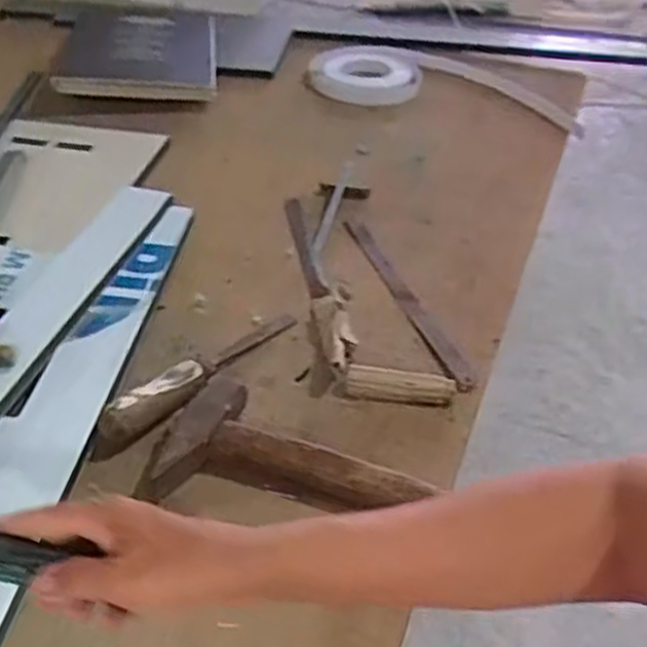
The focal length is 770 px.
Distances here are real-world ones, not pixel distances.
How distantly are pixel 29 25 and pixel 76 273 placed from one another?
73.2 cm

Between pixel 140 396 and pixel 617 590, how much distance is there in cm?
40.5

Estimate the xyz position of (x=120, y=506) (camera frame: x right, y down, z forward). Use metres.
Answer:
(-0.108, 0.097, 0.410)

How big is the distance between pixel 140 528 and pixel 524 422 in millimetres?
1105

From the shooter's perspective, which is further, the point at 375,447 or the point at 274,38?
the point at 274,38

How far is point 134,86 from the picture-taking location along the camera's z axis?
109.5 centimetres

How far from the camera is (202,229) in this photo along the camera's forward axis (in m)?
0.859

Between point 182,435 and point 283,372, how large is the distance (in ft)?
0.444

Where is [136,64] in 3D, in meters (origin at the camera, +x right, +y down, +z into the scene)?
(-0.285, -0.394, 1.185)

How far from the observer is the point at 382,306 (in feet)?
2.622

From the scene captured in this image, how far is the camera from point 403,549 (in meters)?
0.405

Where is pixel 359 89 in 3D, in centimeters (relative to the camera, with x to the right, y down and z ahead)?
(5.5, -35.2, 117.2)

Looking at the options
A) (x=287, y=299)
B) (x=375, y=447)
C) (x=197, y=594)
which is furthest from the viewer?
(x=287, y=299)

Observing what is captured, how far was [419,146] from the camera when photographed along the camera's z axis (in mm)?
1042

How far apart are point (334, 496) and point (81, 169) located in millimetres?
596

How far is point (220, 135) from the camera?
1.057m

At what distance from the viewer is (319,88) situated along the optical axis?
1192mm

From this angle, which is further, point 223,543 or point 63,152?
point 63,152

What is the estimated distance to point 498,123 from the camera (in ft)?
3.684

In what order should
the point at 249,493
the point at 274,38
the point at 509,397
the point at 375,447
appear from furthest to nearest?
the point at 509,397 > the point at 274,38 > the point at 375,447 > the point at 249,493

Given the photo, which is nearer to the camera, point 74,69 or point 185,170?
point 185,170

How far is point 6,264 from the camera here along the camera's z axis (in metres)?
0.790

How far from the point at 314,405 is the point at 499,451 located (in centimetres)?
73.5
